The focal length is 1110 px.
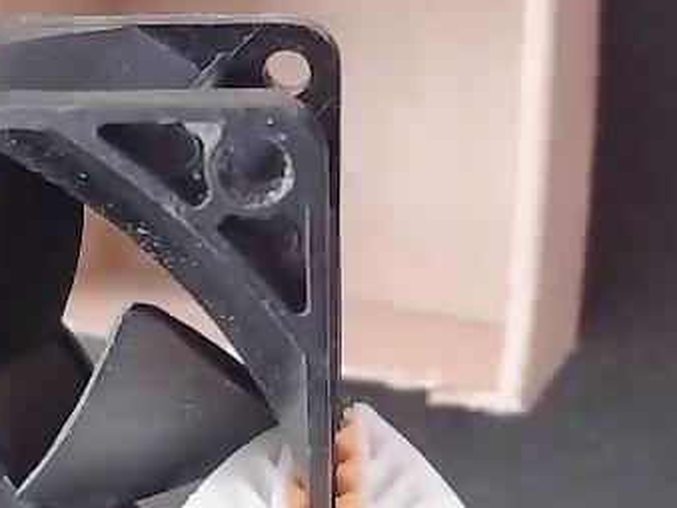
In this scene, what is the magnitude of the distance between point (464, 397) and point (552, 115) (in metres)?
0.072

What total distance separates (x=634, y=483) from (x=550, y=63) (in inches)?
6.02

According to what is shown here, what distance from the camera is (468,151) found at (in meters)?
0.343

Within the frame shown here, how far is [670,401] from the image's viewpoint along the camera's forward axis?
0.329 metres

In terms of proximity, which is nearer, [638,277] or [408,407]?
[638,277]

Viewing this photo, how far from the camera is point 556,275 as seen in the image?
0.285 m

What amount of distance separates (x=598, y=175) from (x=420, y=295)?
0.070 metres

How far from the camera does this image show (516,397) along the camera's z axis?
0.256 m

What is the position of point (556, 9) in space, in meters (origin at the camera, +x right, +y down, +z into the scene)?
(0.052, -0.058, 0.251)

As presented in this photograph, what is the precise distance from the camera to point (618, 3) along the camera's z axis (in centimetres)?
32.1

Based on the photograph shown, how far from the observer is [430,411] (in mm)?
359

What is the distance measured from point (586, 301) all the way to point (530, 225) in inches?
3.67

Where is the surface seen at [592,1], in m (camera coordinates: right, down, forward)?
(0.074, -0.074, 0.307)

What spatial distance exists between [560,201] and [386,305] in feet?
0.320

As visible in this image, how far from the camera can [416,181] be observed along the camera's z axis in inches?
13.81

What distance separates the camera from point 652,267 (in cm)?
32.7

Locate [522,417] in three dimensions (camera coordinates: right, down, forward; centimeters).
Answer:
(5.9, 5.2, 34.7)

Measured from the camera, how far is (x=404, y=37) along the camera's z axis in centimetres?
34.6

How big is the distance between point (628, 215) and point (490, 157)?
0.047 meters
